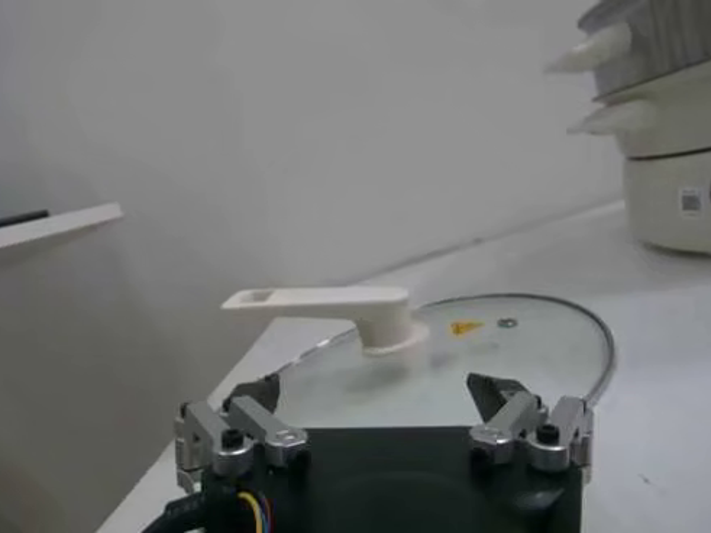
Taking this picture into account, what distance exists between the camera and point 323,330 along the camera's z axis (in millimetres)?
553

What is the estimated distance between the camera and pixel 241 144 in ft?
2.468

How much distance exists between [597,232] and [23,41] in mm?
908

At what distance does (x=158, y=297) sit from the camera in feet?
2.737

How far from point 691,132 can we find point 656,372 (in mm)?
193

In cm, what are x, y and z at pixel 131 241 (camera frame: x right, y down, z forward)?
(-38.9, -4.4, 81.8)

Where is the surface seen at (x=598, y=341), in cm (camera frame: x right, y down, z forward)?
(16.0, 4.9, 31.5)

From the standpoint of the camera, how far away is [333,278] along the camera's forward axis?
0.780 m

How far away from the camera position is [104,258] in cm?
83.3

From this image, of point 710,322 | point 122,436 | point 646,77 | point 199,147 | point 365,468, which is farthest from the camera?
point 122,436

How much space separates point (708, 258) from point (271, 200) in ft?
1.885

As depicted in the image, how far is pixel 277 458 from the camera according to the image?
0.153 meters

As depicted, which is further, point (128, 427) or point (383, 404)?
point (128, 427)

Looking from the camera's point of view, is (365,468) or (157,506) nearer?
(365,468)

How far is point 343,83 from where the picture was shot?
71.1 centimetres

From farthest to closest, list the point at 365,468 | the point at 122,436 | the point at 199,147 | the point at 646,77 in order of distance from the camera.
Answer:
the point at 122,436
the point at 199,147
the point at 646,77
the point at 365,468

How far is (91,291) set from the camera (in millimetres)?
852

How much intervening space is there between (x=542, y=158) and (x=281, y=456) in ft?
2.145

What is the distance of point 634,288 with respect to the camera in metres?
0.374

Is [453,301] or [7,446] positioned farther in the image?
[7,446]

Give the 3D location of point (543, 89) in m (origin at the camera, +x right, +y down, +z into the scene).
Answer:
(0.264, -0.248, 0.676)

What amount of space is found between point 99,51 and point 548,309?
0.769 meters

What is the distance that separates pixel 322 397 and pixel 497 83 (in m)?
0.526
